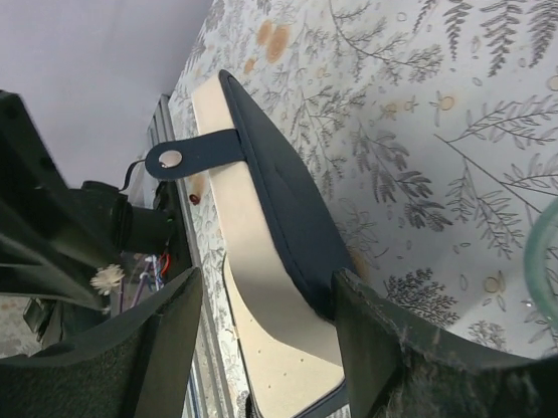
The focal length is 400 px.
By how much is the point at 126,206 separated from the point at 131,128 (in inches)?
12.36

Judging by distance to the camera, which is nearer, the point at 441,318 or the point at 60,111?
the point at 441,318

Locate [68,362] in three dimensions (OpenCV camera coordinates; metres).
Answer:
(-0.033, 0.024, 0.059)

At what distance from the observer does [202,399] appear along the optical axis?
40.0 centimetres

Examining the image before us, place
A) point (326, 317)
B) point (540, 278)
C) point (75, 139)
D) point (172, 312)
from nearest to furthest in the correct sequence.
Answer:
point (172, 312) → point (326, 317) → point (540, 278) → point (75, 139)

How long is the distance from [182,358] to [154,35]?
2.122ft

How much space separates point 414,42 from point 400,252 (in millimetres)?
137

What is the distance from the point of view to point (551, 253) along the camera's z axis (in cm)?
17.4

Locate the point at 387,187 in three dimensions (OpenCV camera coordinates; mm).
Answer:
(70, -14, 257)

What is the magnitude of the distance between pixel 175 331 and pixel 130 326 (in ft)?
0.067

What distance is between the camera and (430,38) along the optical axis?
25.1 centimetres

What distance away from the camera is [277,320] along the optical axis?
0.143 m

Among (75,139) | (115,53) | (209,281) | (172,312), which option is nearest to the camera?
(172,312)

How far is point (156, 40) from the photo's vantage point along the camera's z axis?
0.650 meters

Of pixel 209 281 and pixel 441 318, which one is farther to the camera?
pixel 209 281

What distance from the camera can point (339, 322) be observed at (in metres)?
0.137

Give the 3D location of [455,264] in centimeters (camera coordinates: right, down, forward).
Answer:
(9.4, 3.0, 20.9)

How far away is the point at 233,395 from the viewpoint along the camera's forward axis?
1.168 ft

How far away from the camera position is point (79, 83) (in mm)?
663

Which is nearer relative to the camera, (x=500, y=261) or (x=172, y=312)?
(x=172, y=312)

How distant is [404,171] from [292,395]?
15.7 cm

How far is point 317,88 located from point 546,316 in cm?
24.0

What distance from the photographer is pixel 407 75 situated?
26.2 cm
